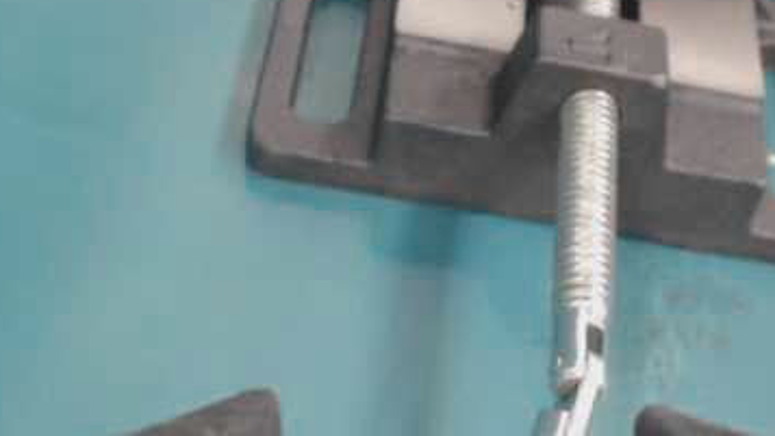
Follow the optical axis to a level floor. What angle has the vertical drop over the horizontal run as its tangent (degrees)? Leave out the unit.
45

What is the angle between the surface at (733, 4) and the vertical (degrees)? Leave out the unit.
88

